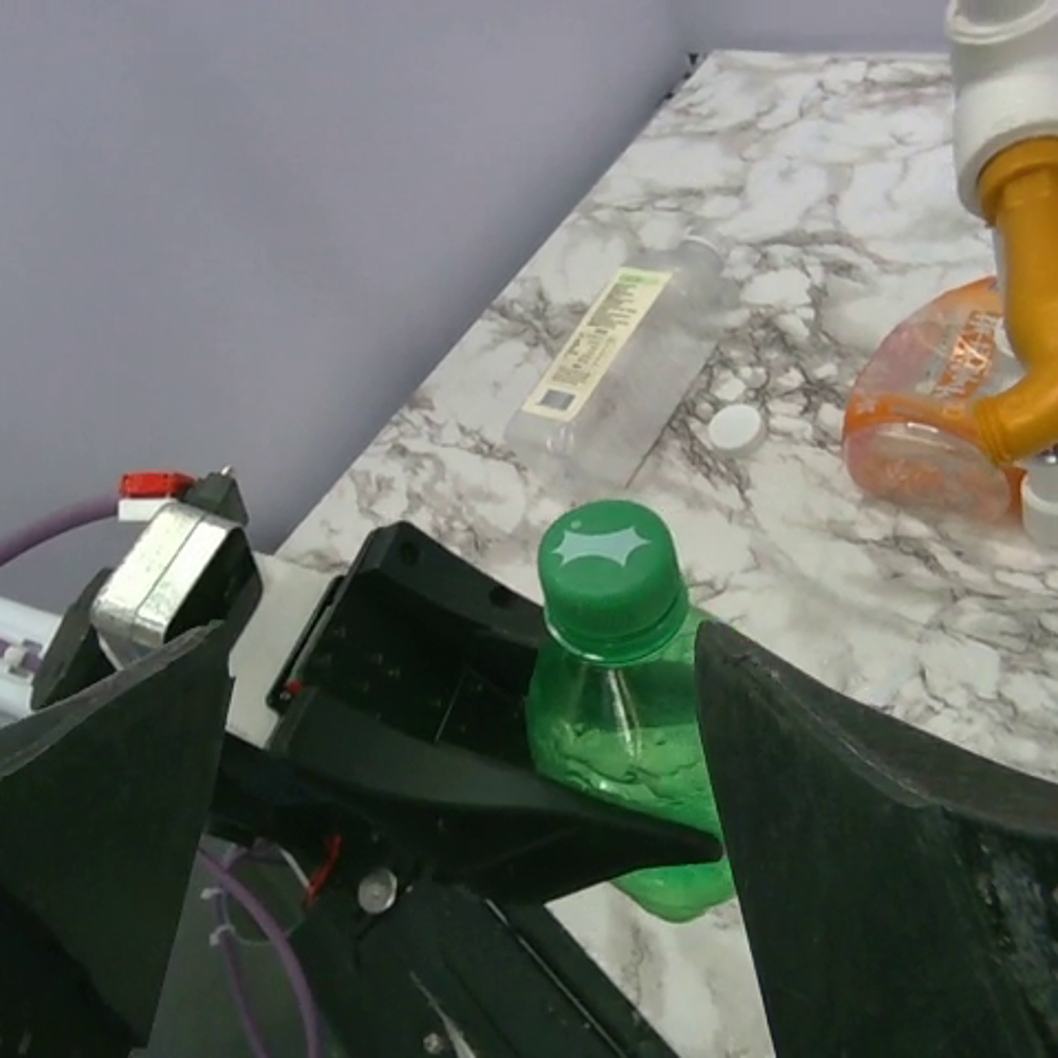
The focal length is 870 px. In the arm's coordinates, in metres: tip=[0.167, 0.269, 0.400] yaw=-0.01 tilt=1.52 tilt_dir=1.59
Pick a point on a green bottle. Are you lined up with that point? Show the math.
Green bottle: at (613, 732)
Spot straight below the gripper: (865, 985)
Offset right in the image ≈ -0.002 m
Offset up in the image ≈ 0.015 m
Image right, in the arm's axes = (cos(yaw), sin(yaw)) = (cos(-0.01), sin(-0.01)) = (1.000, -0.010)
Image up, in the arm's axes = (-sin(yaw), cos(yaw)) = (0.010, 1.000)
Move = offset right × image right + offset up × image up = -0.002 × (1.000, -0.010) + 0.015 × (0.010, 1.000) = (-0.002, 0.015) m
Goal = tip + move = (0.167, 0.269) + (-0.002, 0.015) = (0.165, 0.284) m
Distance to move = √((-0.002)² + 0.015²) = 0.015 m
Lined up (within 0.02 m)? 0.015 < 0.02, so yes
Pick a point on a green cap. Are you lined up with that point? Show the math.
Green cap: at (609, 571)
Spot straight below the gripper: (865, 985)
Offset right in the image ≈ 0.019 m, after correcting for the viewing angle (in raw pixels, the point is left of the landing spot)
Offset up in the image ≈ 0.026 m
Image right, in the arm's axes = (cos(yaw), sin(yaw)) = (cos(-0.01), sin(-0.01)) = (1.000, -0.010)
Image up, in the arm's axes = (-sin(yaw), cos(yaw)) = (0.010, 1.000)
Move = offset right × image right + offset up × image up = 0.019 × (1.000, -0.010) + 0.026 × (0.010, 1.000) = (0.019, 0.026) m
Goal = tip + move = (0.167, 0.269) + (0.019, 0.026) = (0.186, 0.295) m
Distance to move = √(0.019² + 0.026²) = 0.032 m
Lined up (within 0.02 m)? 0.032 ≥ 0.02, so no
